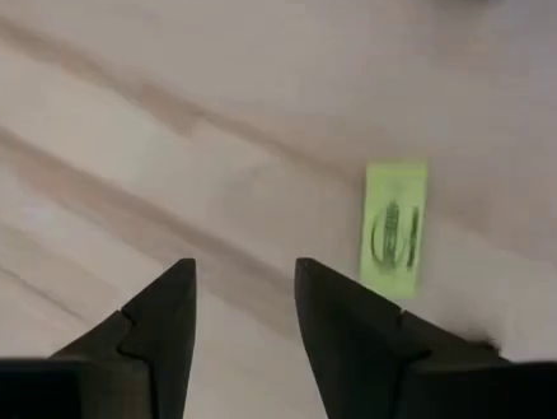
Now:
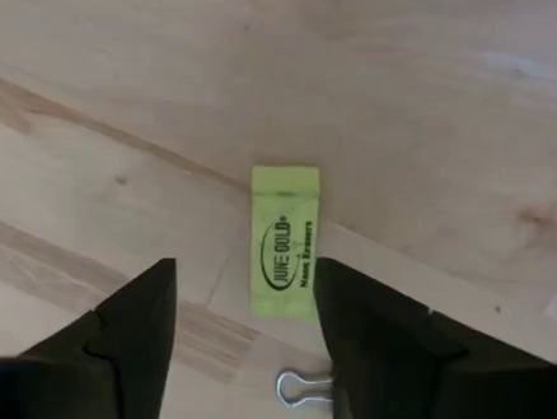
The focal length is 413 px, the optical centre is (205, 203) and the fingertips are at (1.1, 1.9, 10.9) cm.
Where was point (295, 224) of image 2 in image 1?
[403, 208]
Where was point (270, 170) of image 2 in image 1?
[383, 165]
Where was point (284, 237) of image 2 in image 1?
[393, 219]
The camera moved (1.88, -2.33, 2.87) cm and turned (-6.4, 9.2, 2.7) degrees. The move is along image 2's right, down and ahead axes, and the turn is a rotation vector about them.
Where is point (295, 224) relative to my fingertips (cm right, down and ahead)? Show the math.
In image 1: (403, 208)
Lens distortion: small
Without the rotation = (403, 208) rotated by (6.4, -9.2, -2.7) degrees = (326, 155)
Disparity in y = 155 - 224 = -69 px
Pixels from centre = 155 - 203 = -48 px
Depth = (focal length * move down - pixels from centre * move ahead) / disparity = (413 * (-2.33) - (-48) * 2.87) / (-69) = (-962.29 - (-137.76)) / (-69) = -824.53 / (-69) = 11.9 cm
Right of the camera = (x - centre x) * depth / focal length = (295 - 205) * 11.9 / 413 = 2.6 cm
Down from the camera = (y - centre y) * depth / focal length = (224 - 203) * 11.9 / 413 = 0.6 cm
Offset = (right, down, depth) - fingertips = (2.6, 0.6, 11.9) - (1.1, 1.9, 10.9) = (1.5, -1.3, 1.0) cm
Would closing now pinch that exact spot? maybe
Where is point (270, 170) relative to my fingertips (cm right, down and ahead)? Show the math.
In image 1: (383, 165)
Lens distortion: small
Without the rotation = (383, 165) rotated by (6.4, -9.2, -2.7) degrees = (308, 114)
Disparity in y = 114 - 170 = -56 px
Pixels from centre = 114 - 203 = -89 px
Depth = (focal length * move down - pixels from centre * move ahead) / disparity = (413 * (-2.33) - (-89) * 2.87) / (-56) = (-962.29 - (-255.43)) / (-56) = -706.86 / (-56) = 12.6 cm
Right of the camera = (x - centre x) * depth / focal length = (270 - 205) * 12.6 / 413 = 2.0 cm
Down from the camera = (y - centre y) * depth / focal length = (170 - 203) * 12.6 / 413 = -1.0 cm
Offset = (right, down, depth) - fingertips = (2.0, -1.0, 12.6) - (1.1, 1.9, 10.9) = (0.9, -2.9, 1.7) cm
Would closing now pinch that exact spot? no
